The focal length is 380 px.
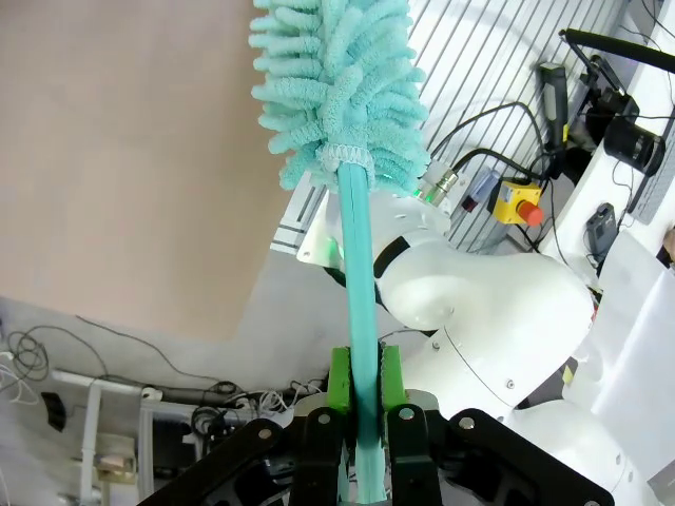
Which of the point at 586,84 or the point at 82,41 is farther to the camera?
the point at 586,84

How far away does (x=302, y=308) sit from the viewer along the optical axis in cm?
166.7

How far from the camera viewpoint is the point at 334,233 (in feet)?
1.957

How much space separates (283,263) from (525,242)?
1001 mm

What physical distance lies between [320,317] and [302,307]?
0.113 m

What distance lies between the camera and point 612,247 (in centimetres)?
56.1

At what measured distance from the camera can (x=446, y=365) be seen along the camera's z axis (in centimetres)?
31.7

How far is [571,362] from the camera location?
79.5 centimetres

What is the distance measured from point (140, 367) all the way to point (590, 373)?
5.850 ft

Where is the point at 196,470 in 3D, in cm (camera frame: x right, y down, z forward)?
(-3.7, 5.4, 8.2)

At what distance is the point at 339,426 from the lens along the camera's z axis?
100 millimetres

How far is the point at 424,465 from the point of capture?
0.263 ft

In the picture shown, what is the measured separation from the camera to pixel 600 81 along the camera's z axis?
0.518 metres

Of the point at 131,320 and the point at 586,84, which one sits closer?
the point at 131,320

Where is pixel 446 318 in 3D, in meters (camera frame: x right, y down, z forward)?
(0.104, 0.059, 0.366)

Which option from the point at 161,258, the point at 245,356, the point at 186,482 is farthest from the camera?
the point at 245,356

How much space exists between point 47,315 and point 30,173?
1443 millimetres

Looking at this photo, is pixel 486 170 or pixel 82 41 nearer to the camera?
pixel 82 41

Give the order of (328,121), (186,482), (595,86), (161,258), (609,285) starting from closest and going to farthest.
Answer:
(186,482) < (328,121) < (161,258) < (595,86) < (609,285)

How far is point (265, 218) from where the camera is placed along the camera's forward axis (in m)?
0.426

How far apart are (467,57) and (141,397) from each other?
6.328 ft

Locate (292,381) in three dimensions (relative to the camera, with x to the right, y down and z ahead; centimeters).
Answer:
(-25.2, 63.5, 192.0)

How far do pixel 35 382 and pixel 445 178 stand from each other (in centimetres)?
212.9
